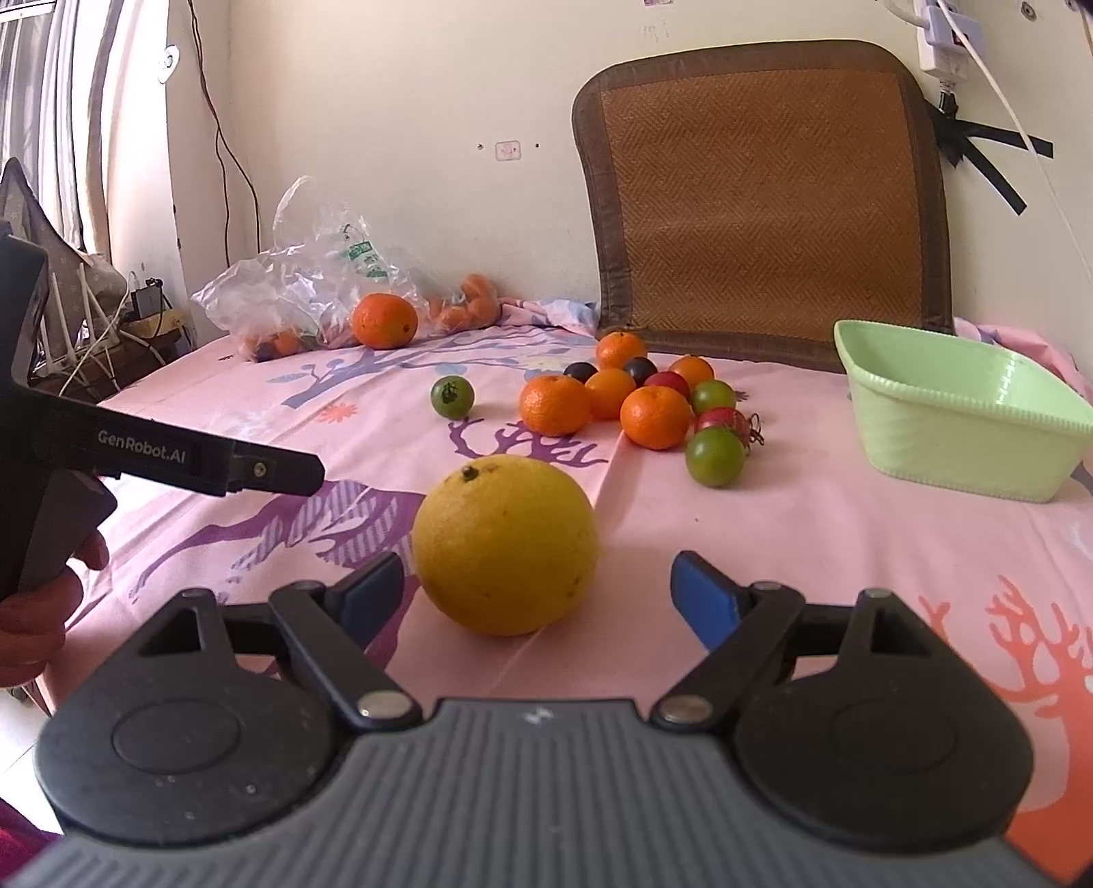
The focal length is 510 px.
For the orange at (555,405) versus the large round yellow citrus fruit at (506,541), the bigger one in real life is the large round yellow citrus fruit.
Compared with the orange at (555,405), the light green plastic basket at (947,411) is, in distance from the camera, closer.
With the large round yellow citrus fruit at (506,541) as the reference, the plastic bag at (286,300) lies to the left in the picture.
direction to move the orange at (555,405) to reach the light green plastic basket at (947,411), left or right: right
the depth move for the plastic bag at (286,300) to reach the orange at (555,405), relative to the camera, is closer
